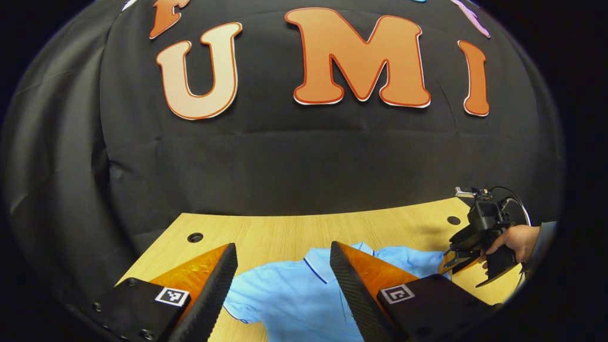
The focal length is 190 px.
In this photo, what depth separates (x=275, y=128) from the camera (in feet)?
1.574

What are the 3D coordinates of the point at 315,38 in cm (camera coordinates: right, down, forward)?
(4.2, -37.4, 36.3)

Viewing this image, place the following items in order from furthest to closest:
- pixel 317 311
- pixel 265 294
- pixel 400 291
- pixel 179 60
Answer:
1. pixel 179 60
2. pixel 265 294
3. pixel 317 311
4. pixel 400 291

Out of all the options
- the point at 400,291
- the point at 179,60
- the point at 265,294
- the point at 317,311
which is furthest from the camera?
the point at 179,60

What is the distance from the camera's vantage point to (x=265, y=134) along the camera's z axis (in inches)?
19.22

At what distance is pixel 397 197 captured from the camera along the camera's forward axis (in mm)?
565

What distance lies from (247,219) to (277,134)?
34.7 cm

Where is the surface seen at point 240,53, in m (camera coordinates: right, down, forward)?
(-0.157, -0.357, 0.390)

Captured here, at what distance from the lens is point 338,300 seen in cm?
27.6

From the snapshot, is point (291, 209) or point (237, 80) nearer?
point (237, 80)

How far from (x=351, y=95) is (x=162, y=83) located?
59.0 centimetres

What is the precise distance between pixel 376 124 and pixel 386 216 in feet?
1.125

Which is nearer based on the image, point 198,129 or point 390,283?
point 390,283

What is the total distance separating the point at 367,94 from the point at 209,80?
16.74 inches

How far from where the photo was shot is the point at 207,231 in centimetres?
53.0

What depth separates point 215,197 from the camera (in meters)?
0.600

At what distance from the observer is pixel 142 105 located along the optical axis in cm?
45.9

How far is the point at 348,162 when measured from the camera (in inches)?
19.88

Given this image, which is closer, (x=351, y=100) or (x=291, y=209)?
(x=351, y=100)

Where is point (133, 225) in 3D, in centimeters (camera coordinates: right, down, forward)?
(-66.8, 25.4, 49.4)

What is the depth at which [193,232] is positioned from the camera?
1.701ft

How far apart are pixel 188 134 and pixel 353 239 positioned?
61.2cm

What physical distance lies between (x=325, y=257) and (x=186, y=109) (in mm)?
612
